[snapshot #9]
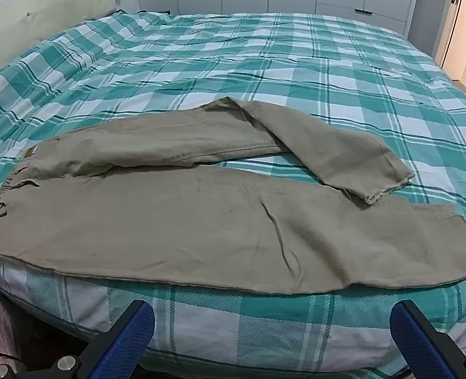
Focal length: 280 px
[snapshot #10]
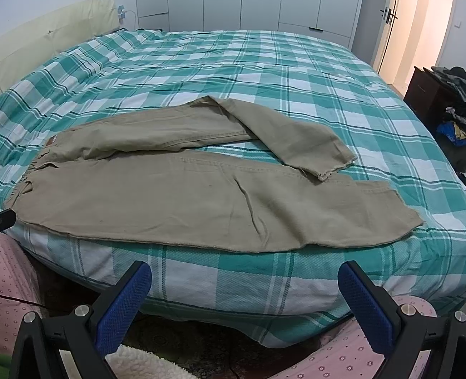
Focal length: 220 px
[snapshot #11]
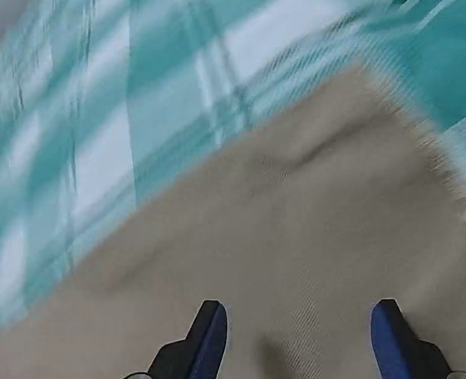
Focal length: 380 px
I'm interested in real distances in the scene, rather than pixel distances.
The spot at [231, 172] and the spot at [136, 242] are 7 centimeters apart.
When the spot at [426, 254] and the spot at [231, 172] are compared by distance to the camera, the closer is the spot at [426, 254].
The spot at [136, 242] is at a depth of 20 centimeters.
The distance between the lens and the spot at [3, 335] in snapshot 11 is 28 centimeters.
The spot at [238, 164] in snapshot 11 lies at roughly 17 centimeters from the camera.
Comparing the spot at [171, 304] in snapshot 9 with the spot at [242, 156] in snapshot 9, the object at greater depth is the spot at [242, 156] in snapshot 9.
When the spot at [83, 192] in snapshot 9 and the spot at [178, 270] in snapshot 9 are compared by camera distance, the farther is the spot at [83, 192] in snapshot 9.
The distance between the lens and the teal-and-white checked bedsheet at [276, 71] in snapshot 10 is 72 centimeters.
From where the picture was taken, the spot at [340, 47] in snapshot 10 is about 118 centimeters away.
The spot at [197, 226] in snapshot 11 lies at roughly 18 centimeters from the camera.
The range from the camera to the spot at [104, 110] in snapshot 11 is 30 centimeters.
